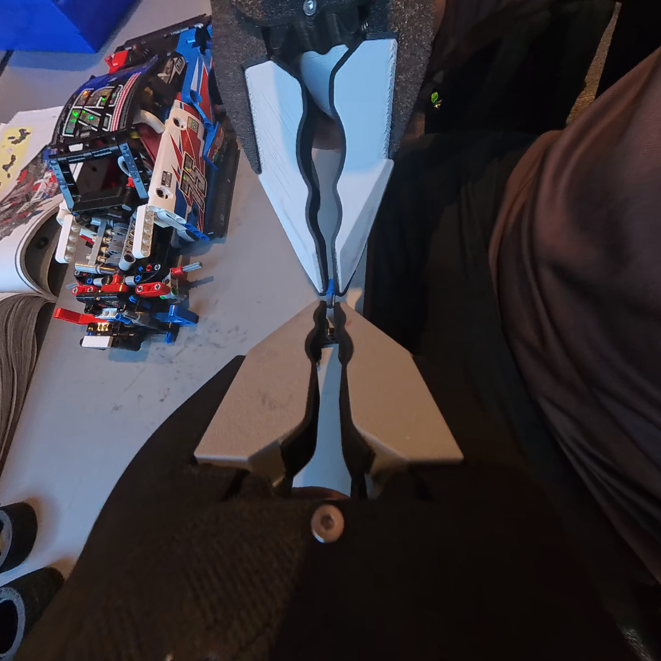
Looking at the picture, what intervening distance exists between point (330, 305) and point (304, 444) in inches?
3.36

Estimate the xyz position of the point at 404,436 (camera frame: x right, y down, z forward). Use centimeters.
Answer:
(1.8, 2.6, 6.9)

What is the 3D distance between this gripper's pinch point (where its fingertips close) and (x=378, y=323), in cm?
12.9

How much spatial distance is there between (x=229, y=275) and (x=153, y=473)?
182 mm

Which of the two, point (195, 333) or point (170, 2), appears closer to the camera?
point (195, 333)

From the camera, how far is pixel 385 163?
0.390 ft

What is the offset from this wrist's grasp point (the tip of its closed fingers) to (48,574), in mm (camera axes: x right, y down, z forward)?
(-187, 177, 32)

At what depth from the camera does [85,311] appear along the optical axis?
0.21 metres

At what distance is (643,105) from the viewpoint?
138 millimetres

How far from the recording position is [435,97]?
783 mm

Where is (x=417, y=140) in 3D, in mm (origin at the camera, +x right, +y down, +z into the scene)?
(103, -224, 328)

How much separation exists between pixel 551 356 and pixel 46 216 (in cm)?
42.9

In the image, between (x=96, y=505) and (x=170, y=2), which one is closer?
(x=96, y=505)

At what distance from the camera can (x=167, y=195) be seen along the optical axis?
0.663ft

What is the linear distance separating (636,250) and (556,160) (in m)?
0.10

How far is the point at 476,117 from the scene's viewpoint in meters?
0.68

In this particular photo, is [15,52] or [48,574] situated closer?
[48,574]

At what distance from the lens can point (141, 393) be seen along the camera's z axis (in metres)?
0.21

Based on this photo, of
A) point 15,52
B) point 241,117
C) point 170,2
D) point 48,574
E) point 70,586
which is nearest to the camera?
point 70,586

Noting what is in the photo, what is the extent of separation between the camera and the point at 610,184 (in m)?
0.15

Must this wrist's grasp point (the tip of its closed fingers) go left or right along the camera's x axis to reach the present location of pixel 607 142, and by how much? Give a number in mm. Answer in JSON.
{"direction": "right", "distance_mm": 168}

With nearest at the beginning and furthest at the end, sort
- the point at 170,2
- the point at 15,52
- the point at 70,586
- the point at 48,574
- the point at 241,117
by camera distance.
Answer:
1. the point at 70,586
2. the point at 241,117
3. the point at 48,574
4. the point at 170,2
5. the point at 15,52

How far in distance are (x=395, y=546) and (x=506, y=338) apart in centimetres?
22.8

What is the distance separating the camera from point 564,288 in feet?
0.56

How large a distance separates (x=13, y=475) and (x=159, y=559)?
11.53 inches

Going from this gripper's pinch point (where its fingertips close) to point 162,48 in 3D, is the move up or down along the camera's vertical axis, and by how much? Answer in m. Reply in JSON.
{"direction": "up", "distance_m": 0.223}

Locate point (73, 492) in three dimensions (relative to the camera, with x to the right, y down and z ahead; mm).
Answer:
(-187, 118, 202)
